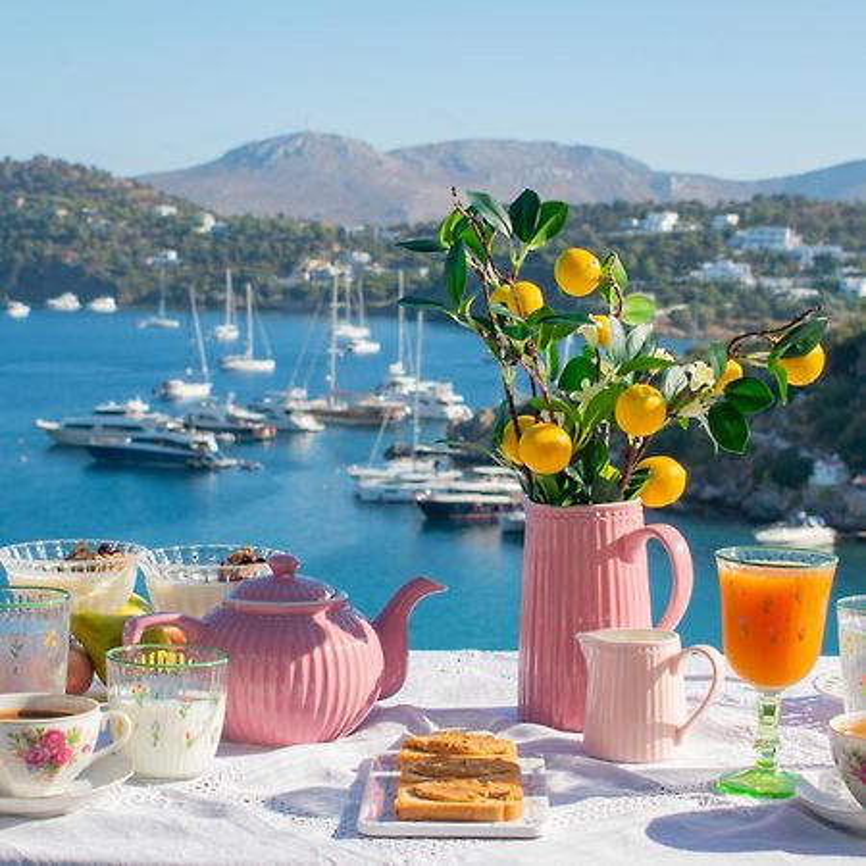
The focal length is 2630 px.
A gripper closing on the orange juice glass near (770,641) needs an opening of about 0.07m.
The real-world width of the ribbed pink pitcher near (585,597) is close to 0.13m.
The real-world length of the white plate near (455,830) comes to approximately 0.13m.
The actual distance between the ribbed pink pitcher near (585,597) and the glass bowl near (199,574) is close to 0.33m.
